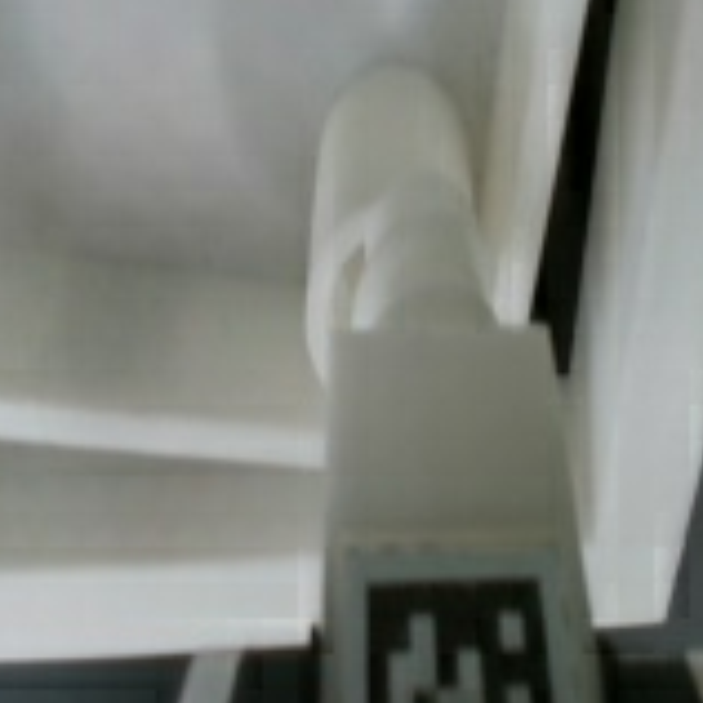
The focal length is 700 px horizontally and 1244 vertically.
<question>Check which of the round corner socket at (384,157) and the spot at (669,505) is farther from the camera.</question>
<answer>When the round corner socket at (384,157) and the spot at (669,505) are compared by camera distance, the farther is the spot at (669,505).</answer>
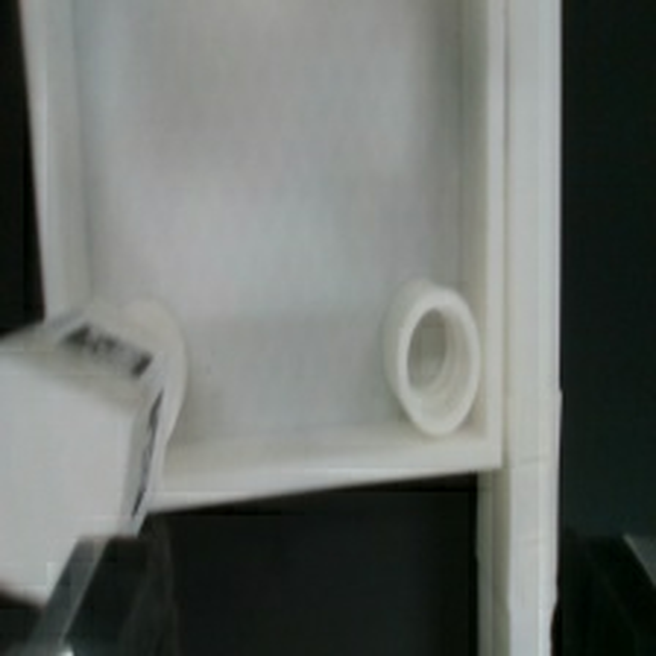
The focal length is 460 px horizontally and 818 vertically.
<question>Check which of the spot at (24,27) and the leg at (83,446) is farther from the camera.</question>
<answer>When the spot at (24,27) and the leg at (83,446) are compared by camera distance, the farther is the spot at (24,27).</answer>
